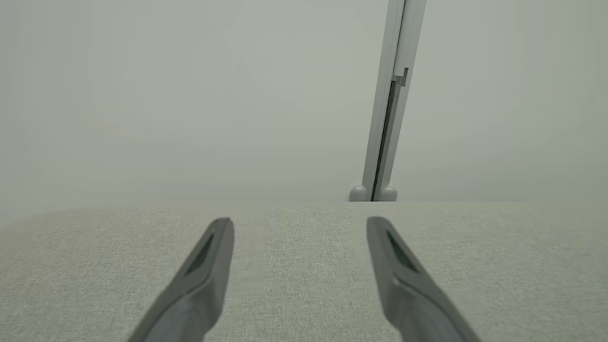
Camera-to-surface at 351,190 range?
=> approx. 81.4 centimeters
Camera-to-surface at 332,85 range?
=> approx. 71.1 centimeters
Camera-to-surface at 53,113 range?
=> approx. 68.4 centimeters
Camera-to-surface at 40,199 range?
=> approx. 75.4 centimeters
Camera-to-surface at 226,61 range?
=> approx. 67.6 centimeters
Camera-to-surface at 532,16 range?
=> approx. 68.4 centimeters
